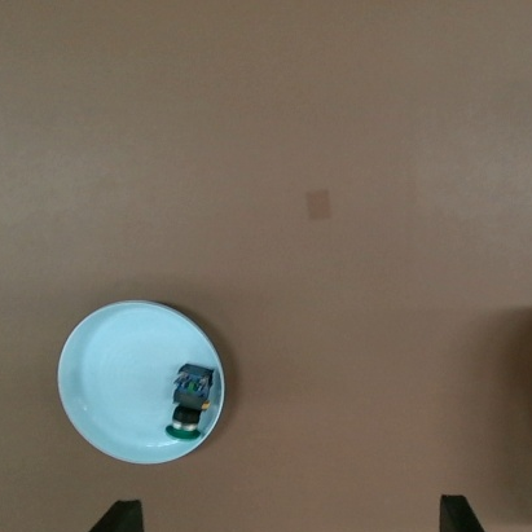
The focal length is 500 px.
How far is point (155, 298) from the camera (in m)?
0.549
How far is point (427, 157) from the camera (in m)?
0.511
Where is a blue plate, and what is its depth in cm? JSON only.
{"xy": [115, 376], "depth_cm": 56.3}
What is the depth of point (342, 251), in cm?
53.2
